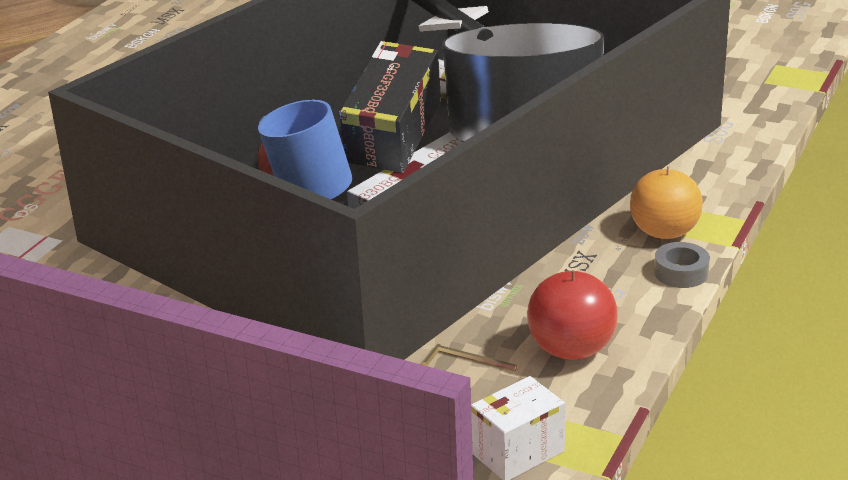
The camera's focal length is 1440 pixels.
Does the roll of tape at x=681, y=273 surpass 0.083 ft in width?
A: Yes
B: No
A: Yes
Which is nearer to us in this shot, the tile at x=452, y=23 or the mug at x=307, y=149?
A: the mug
B: the tile
A: the mug
How long is the box at x=391, y=106, as best you can tell?
A: 0.5 ft
B: 0.3 ft
C: 0.2 ft
A: 0.5 ft
